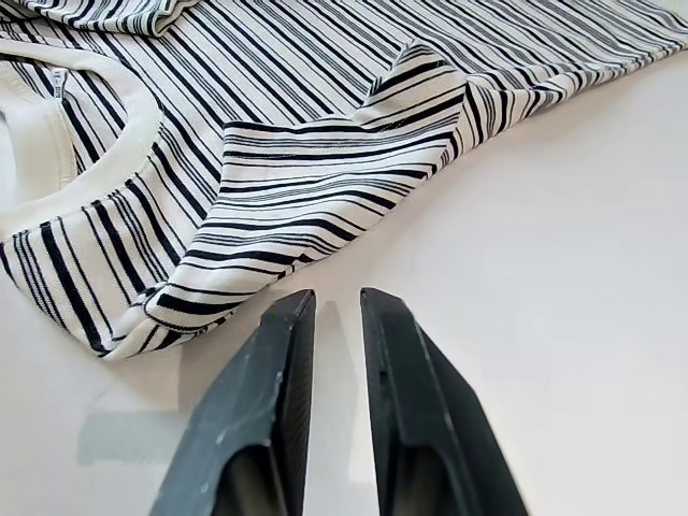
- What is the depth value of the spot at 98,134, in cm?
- about 16.4 cm
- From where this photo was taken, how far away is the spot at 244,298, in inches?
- about 4.9 in
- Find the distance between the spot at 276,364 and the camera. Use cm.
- about 6.5 cm
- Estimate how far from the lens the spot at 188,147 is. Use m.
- about 0.165 m
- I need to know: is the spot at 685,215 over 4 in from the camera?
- yes
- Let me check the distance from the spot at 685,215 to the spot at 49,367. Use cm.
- about 30.7 cm
